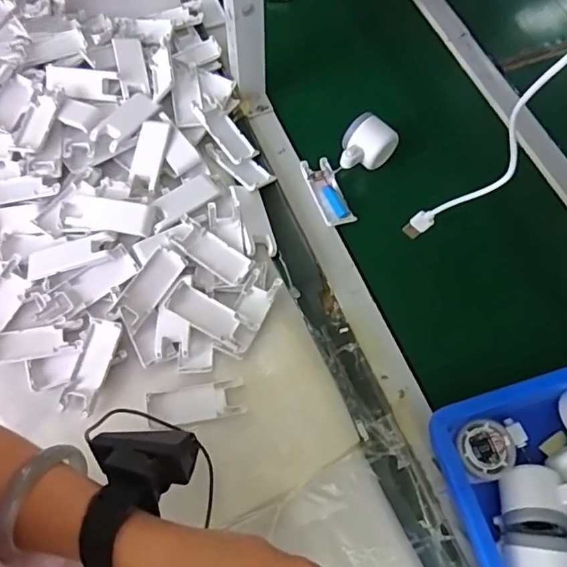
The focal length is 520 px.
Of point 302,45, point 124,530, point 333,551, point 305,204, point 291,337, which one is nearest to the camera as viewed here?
point 124,530

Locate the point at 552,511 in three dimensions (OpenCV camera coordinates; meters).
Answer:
(0.244, 0.207, 0.474)

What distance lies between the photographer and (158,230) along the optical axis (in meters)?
0.615

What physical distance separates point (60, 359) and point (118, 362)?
66 mm

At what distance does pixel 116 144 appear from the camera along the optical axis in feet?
2.170

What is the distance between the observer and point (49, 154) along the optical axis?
0.649 metres

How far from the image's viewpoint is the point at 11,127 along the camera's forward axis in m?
0.672

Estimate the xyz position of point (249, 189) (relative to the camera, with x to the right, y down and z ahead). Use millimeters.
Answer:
(-43, -119, 661)

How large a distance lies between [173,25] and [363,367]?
564 mm

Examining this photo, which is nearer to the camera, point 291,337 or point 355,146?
point 291,337

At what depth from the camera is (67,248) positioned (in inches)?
23.65

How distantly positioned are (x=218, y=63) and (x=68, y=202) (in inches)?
11.80

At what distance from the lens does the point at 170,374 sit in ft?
1.868

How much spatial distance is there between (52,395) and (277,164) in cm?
39.5

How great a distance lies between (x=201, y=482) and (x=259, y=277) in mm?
231

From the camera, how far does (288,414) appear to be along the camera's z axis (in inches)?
22.16

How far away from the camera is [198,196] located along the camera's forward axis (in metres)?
0.644

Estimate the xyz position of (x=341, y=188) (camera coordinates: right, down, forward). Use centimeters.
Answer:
(8.1, -13.3, 73.2)

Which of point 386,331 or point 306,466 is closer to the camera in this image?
point 306,466

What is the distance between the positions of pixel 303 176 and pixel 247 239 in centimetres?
12.5

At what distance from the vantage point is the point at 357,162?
68.7 cm

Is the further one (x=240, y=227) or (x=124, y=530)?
(x=240, y=227)

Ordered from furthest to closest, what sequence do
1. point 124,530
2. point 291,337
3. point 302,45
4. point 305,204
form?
point 302,45, point 305,204, point 291,337, point 124,530
